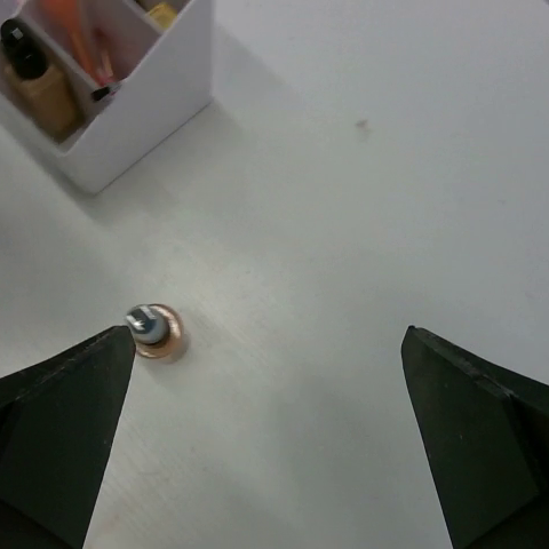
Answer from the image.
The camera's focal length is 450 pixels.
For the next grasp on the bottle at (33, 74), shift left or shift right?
left

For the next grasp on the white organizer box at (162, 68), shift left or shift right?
left

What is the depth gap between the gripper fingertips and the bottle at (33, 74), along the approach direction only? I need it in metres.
around 0.219 metres

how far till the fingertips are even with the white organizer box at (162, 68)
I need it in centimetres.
around 21.7 centimetres

